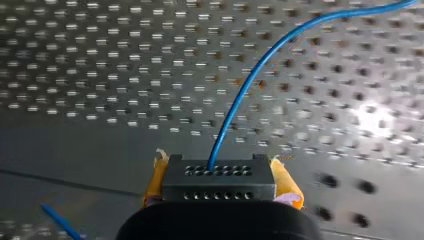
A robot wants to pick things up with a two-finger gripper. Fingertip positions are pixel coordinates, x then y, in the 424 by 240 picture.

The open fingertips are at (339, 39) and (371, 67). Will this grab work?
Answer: No

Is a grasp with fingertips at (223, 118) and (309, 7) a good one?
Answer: Yes

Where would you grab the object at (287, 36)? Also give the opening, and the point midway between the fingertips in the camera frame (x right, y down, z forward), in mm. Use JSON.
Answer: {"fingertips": [[254, 40], [285, 69]], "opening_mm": 26, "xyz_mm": [36, -46, 190]}

